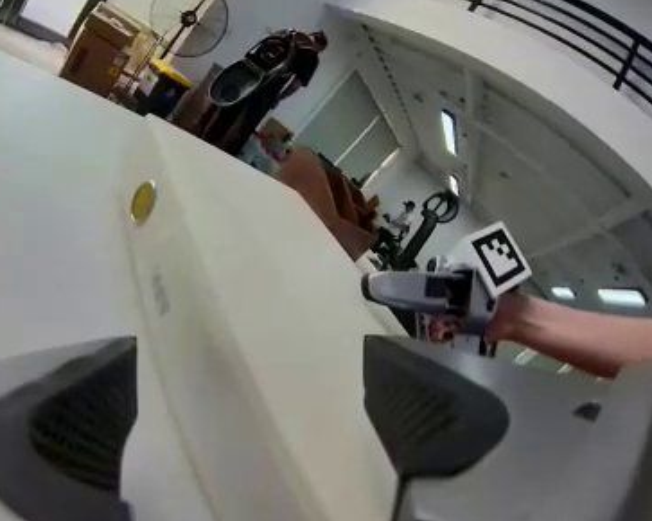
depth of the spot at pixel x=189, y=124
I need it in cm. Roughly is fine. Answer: 227 centimeters.
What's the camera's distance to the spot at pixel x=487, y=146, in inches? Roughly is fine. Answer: 147 inches.
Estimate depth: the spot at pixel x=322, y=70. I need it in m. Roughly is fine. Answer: 3.36 meters.
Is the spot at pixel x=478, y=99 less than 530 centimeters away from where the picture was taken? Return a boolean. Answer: True
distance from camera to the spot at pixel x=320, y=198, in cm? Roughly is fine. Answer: 43 centimeters.
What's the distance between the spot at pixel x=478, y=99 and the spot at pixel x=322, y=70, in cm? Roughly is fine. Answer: 215 centimeters.
